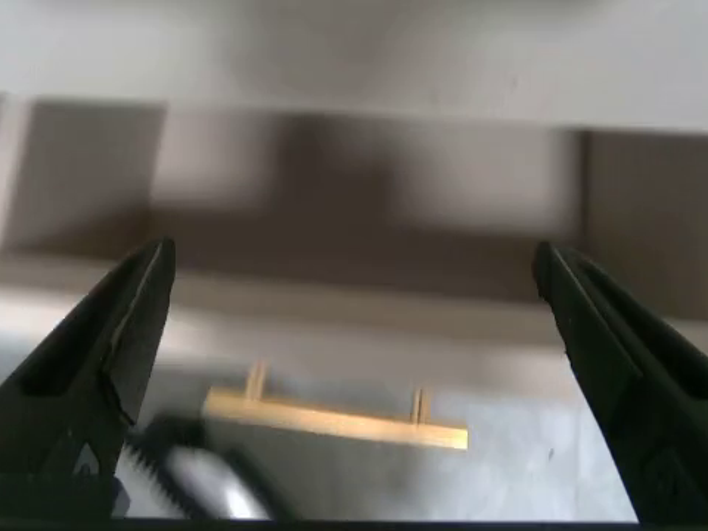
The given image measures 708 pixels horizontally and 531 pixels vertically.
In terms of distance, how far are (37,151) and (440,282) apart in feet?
0.882

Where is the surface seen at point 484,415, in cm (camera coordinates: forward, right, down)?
(65.1, 17.2, 19.8)

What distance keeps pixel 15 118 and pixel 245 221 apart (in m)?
0.170

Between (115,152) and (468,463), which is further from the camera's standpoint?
(468,463)

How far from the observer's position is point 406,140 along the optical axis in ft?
1.248

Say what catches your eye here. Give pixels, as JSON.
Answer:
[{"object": "drawer", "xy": [354, 316]}]

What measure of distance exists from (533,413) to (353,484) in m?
0.256

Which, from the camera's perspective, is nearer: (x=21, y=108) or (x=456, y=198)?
(x=21, y=108)

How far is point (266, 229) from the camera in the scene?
374mm

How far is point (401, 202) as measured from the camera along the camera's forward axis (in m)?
0.371

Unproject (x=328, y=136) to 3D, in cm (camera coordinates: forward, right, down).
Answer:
(38.6, -2.1, -10.3)

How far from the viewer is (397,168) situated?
1.234 feet

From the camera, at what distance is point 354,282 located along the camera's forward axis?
36.4 cm

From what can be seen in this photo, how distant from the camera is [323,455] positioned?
0.655 m

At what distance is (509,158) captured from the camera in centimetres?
37.0

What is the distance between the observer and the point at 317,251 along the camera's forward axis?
0.370 metres

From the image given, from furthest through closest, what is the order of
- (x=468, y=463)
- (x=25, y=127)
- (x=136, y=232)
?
1. (x=468, y=463)
2. (x=136, y=232)
3. (x=25, y=127)

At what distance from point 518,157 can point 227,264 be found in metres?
0.236
